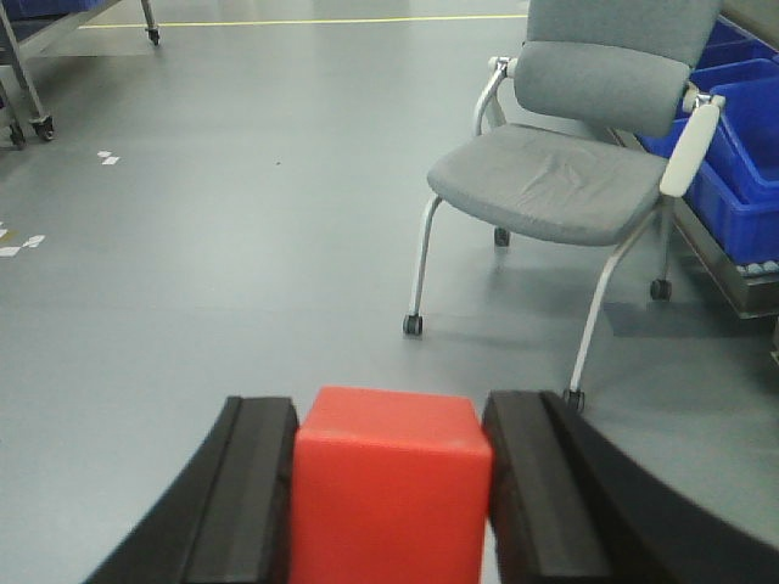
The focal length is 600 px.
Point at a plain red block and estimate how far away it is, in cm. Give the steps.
Location: (393, 465)
Endpoints: (292, 484), (488, 490)
Apparent size = sqrt((488 - 292)^2 + (490 - 484)^2) = 196 px
Physical size ≈ 3.2 cm
Depth = focal length * physical size / apparent size = 600 * 3.2 / 196 = 9.8 cm
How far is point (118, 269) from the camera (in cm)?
179.0
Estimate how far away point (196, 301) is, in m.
1.653
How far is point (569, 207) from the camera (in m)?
1.162
